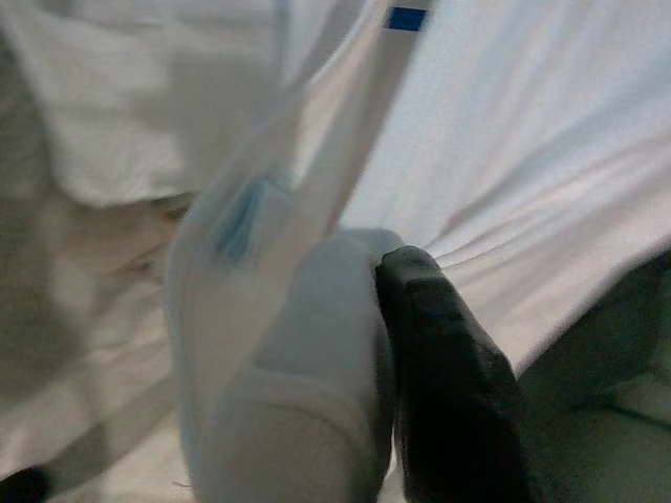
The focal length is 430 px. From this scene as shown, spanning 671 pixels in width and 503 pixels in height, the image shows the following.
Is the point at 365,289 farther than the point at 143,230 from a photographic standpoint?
No

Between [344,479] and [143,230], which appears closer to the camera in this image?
[344,479]

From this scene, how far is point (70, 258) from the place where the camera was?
0.859 metres

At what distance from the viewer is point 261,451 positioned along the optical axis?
6.1 centimetres

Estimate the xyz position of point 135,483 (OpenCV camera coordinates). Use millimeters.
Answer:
(-304, 358, 647)

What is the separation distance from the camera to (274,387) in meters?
0.067

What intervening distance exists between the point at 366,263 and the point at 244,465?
0.129 feet

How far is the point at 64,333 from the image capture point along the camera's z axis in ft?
2.582

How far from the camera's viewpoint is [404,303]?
0.221 feet

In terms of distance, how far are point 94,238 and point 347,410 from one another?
3.149 ft

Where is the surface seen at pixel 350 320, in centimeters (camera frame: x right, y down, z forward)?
(0.2, 1.1, 6.8)

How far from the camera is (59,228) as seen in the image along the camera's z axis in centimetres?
87.9

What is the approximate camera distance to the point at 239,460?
2.40 inches

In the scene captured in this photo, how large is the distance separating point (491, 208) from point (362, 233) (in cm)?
3.9

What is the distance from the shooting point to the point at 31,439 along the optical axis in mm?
643

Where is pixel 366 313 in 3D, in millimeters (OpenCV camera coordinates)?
(5, 10, 68)

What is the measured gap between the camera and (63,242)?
2.853ft

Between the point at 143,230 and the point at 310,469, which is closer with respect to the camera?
the point at 310,469

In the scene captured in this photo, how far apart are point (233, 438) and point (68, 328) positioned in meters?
0.883
